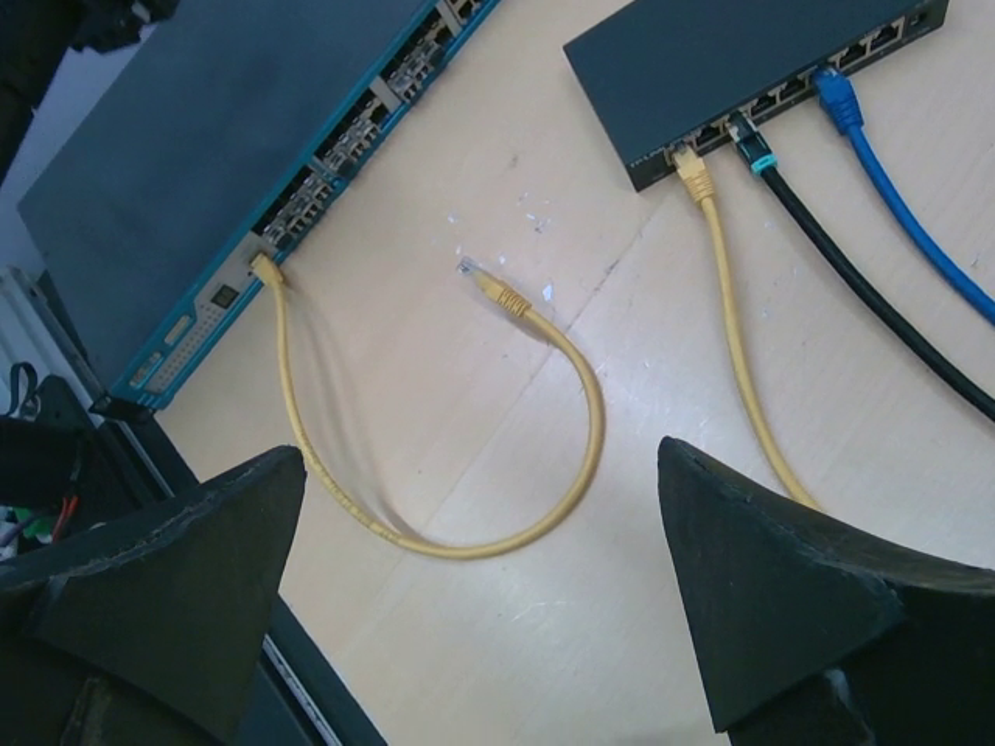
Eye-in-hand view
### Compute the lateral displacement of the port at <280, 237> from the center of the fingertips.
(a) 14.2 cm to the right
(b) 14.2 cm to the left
(b)

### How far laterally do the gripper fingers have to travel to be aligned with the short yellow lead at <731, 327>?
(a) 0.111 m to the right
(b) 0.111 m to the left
(a)

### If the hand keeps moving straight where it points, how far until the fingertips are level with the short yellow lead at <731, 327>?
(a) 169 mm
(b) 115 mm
(b)

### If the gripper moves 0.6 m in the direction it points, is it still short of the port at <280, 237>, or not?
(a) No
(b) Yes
(a)

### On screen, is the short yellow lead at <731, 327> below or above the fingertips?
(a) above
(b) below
(a)

